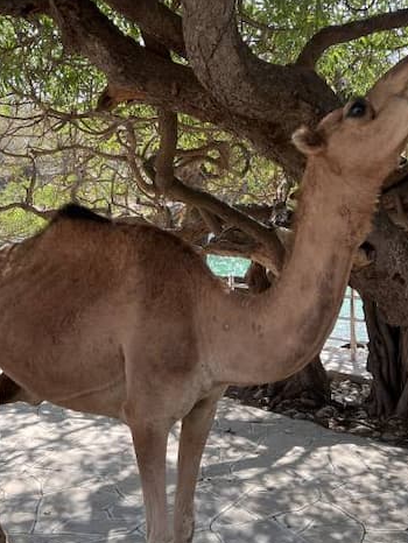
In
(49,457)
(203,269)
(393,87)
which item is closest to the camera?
(393,87)

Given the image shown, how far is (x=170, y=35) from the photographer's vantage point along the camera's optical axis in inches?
185

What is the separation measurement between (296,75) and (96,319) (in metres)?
1.93

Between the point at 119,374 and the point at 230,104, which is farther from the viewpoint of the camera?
the point at 230,104

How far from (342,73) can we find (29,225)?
30.3 feet

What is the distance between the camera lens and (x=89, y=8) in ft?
15.4

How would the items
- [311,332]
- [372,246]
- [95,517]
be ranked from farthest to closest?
1. [95,517]
2. [372,246]
3. [311,332]

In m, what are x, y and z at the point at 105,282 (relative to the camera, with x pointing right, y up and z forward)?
(-0.40, -0.04, 3.10)

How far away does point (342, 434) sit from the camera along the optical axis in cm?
648

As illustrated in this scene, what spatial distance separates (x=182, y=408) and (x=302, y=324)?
2.12 feet

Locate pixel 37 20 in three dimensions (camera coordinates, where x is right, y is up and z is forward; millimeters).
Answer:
(-1236, 1869, 5533)

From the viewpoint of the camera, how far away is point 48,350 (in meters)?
3.20

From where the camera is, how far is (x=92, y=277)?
124 inches

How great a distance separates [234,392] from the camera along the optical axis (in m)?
8.78

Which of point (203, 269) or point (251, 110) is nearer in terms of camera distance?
point (203, 269)

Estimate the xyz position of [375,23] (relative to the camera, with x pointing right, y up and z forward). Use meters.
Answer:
(1.12, 1.62, 4.81)

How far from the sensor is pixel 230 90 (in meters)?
3.85

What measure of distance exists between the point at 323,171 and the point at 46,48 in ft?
15.7

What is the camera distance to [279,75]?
402cm

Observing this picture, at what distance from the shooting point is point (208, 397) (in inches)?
125

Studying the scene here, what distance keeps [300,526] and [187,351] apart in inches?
87.5

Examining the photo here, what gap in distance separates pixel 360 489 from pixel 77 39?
139 inches

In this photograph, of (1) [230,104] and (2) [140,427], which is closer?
(2) [140,427]
